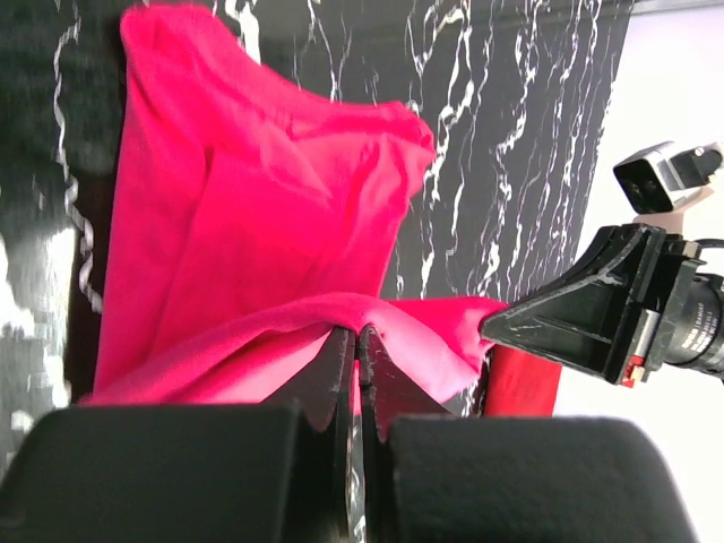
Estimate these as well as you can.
Measured from the camera, the cloth located at x=261, y=215 is 11 inches away.
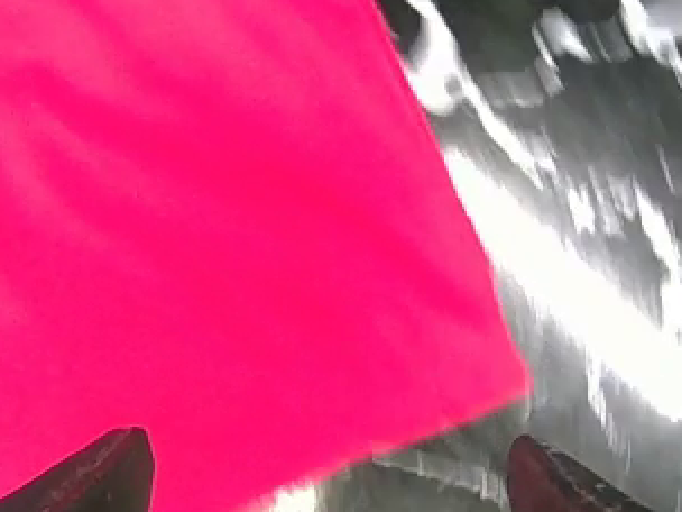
Measured from the camera, the spot at pixel x=50, y=288 is 10 inches away.
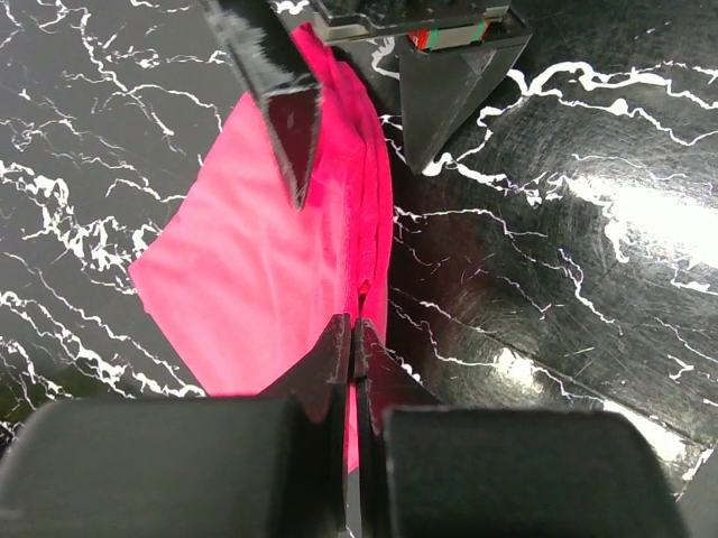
Measured from the camera, the hot pink t-shirt located at x=247, y=281 is 11 inches away.
